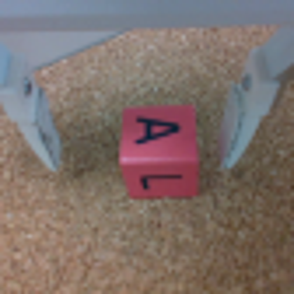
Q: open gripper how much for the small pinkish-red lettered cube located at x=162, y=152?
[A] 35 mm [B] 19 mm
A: A
